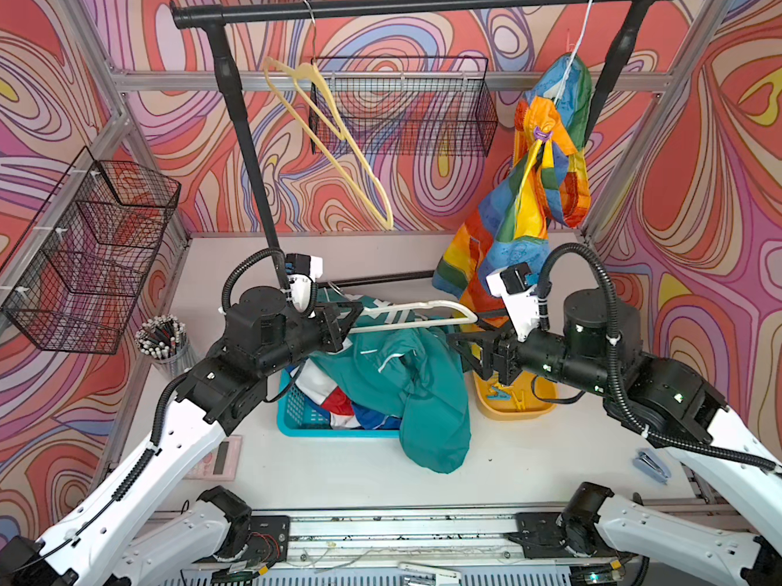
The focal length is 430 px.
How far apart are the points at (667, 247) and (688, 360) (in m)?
0.250
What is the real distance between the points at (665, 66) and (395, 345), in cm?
83.1
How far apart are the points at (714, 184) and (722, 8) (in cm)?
32.1
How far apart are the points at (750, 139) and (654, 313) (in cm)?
41.4
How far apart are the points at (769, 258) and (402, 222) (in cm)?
79.2
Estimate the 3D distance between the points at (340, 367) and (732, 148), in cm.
82.0
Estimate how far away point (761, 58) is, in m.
0.717
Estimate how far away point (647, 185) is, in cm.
103.0
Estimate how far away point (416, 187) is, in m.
1.153
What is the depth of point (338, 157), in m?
1.081
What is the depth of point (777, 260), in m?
0.680
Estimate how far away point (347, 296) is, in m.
0.875
